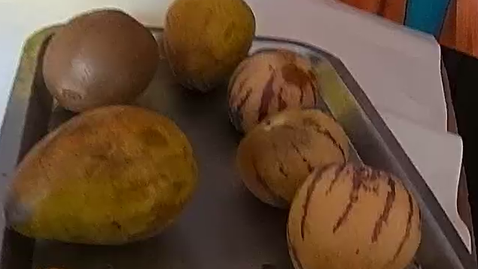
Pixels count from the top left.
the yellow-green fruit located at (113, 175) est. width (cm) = 6.7
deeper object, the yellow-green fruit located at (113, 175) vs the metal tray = metal tray
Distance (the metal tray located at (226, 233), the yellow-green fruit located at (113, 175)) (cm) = 6.9
